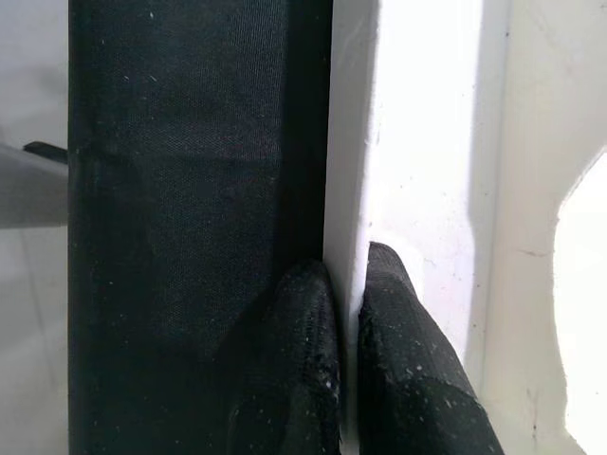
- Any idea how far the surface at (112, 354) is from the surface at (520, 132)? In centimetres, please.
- Around 15.5 centimetres.
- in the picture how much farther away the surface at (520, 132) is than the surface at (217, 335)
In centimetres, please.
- It's 3.3 centimetres farther away.
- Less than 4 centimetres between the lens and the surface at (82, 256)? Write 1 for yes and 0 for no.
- 0
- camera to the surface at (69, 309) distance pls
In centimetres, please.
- The depth is 10.8 centimetres.
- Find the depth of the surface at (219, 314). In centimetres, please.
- Roughly 10.8 centimetres.
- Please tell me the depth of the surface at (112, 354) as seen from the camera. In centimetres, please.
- Its depth is about 10.7 centimetres.
